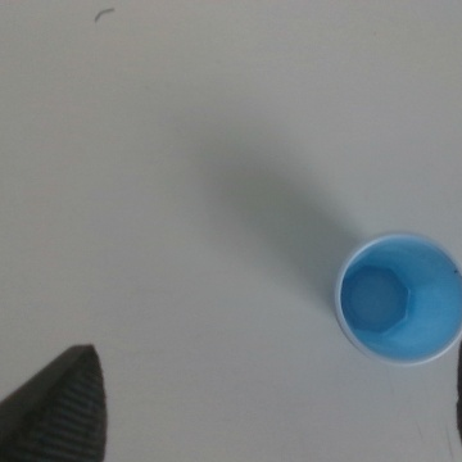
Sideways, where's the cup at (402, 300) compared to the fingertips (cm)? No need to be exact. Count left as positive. -9
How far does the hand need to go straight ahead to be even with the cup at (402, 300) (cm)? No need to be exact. 24
